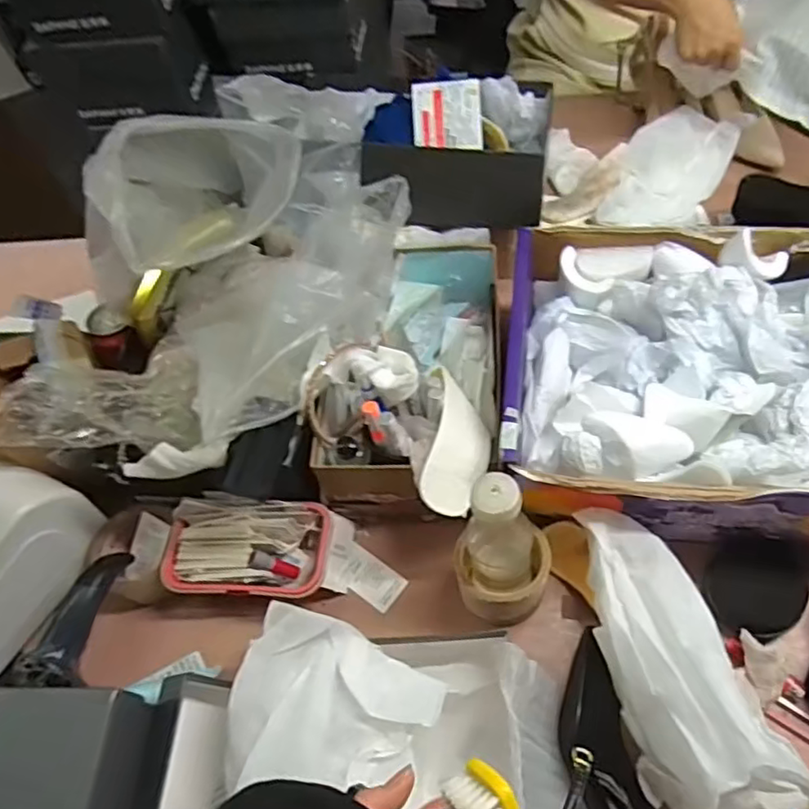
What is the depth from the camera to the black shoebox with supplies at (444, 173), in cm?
73.2
